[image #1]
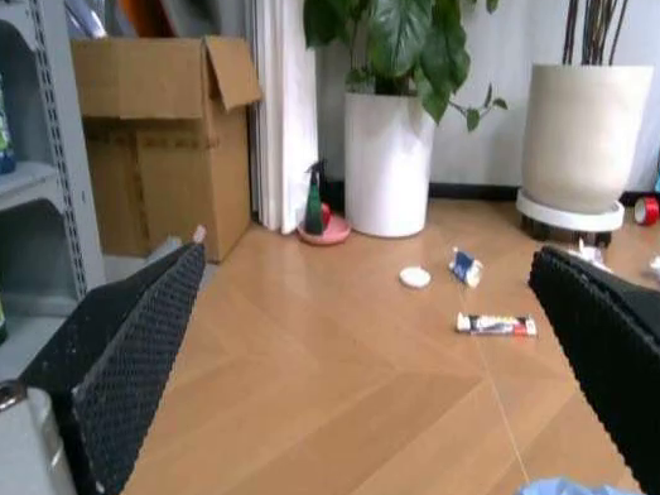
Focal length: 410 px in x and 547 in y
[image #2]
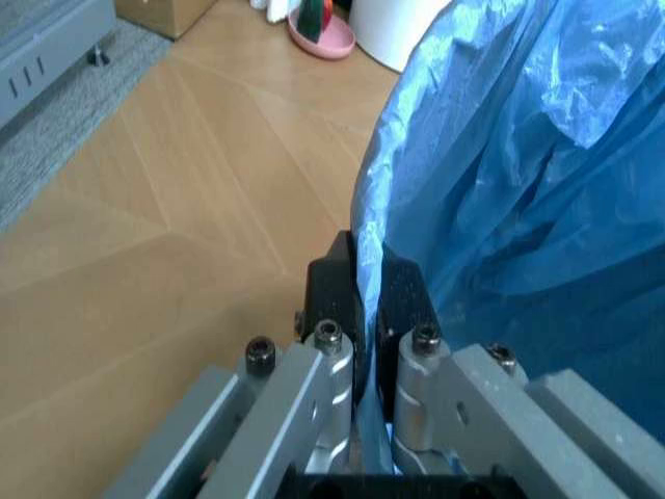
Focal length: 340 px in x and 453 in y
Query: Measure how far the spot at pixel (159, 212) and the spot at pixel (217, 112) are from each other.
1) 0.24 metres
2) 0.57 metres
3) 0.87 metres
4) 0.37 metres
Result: 1
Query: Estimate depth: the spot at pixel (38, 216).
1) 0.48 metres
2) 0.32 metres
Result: 1
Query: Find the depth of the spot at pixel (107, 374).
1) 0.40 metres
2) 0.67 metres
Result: 1
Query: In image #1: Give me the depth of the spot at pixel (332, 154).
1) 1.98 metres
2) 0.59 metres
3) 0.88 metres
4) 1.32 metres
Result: 1
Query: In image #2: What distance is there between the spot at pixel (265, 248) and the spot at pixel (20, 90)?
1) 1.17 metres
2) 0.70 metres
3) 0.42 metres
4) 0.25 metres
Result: 3
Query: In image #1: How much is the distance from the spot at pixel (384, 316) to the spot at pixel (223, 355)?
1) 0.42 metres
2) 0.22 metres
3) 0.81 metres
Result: 1
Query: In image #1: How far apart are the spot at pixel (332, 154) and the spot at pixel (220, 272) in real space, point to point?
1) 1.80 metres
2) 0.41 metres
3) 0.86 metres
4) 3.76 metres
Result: 3
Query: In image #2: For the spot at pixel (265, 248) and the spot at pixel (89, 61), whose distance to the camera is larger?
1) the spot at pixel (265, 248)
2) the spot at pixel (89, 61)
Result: 2
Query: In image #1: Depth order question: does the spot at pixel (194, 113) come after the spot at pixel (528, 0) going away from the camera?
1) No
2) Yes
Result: 1
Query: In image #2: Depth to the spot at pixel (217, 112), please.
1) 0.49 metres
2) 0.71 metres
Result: 2
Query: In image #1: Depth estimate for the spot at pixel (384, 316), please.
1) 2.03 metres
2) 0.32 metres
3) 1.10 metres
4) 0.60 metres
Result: 3
